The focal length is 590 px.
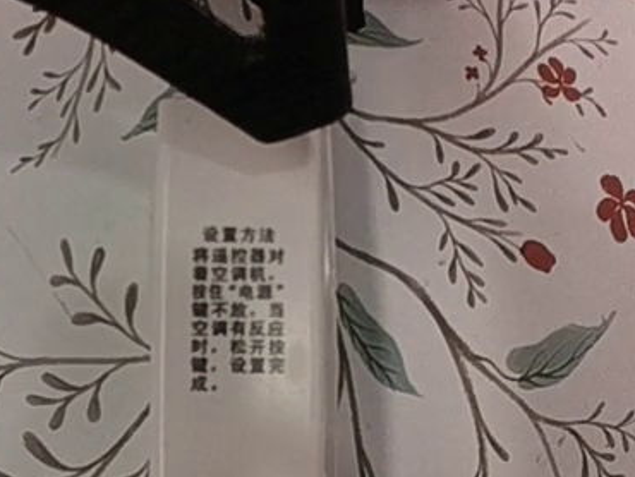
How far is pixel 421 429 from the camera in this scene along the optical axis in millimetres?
123

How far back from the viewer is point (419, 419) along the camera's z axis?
124 mm

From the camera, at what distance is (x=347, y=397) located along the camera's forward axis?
0.402 ft

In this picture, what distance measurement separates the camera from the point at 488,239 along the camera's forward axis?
0.432 ft

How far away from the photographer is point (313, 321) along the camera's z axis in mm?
95

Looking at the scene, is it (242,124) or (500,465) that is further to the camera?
(500,465)

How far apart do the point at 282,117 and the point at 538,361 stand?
86mm

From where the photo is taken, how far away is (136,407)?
0.382ft

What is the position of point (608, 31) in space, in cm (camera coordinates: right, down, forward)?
(8.3, -5.8, 14.6)

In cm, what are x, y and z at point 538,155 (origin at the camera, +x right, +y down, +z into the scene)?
(5.4, -2.1, 13.7)

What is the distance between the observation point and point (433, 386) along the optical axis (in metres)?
0.125

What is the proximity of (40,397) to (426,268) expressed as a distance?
0.090 m

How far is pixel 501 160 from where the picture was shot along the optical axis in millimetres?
135

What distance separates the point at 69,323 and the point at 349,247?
6.3 centimetres

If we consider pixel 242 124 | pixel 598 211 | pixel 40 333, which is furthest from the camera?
pixel 598 211

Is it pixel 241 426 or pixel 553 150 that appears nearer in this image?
pixel 241 426

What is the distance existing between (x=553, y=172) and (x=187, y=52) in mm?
98

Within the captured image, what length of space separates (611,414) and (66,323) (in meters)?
0.131

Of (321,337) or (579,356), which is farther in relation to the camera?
(579,356)

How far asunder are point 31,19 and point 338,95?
9.3cm

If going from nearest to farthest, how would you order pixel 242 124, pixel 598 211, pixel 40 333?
pixel 242 124, pixel 40 333, pixel 598 211

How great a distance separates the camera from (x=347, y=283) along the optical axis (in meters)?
0.126

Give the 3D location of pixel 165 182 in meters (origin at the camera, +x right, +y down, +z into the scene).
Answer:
(-0.025, -0.010, 0.096)
